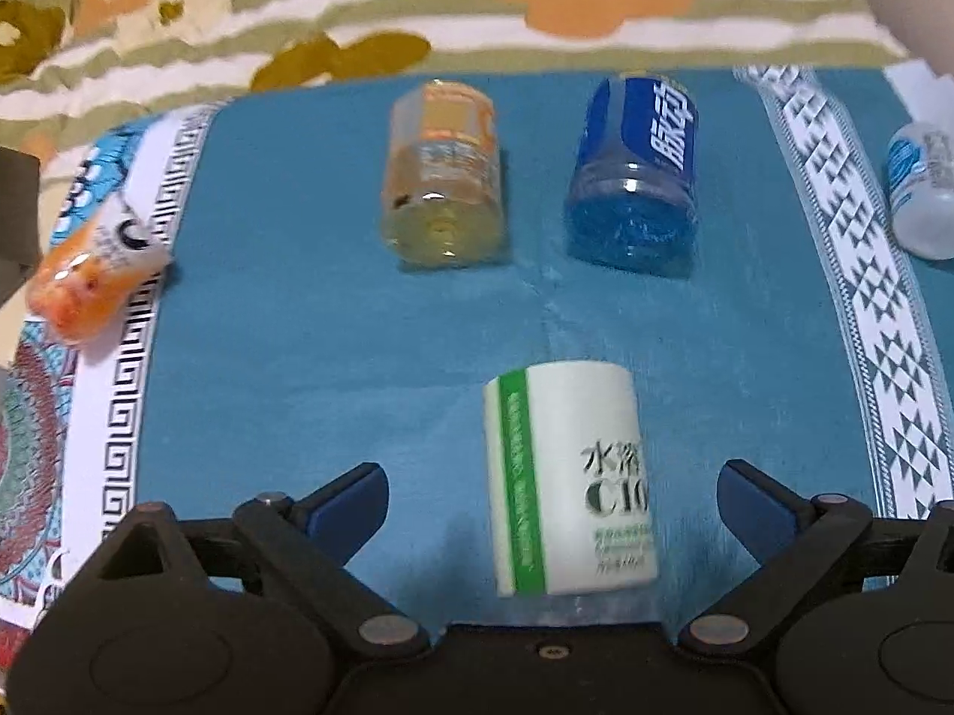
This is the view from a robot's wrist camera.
Which way do you tap the yellow bottle at x=442, y=192, left or right in this view, to close the gap between it and the blue bottle at x=630, y=208? Return JSON.
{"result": "right"}

If this image had been mistakenly mirrored left-to-right, on which side of the blue bottle at x=630, y=208 would the yellow bottle at x=442, y=192 appear, right or left? Return JSON.
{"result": "right"}

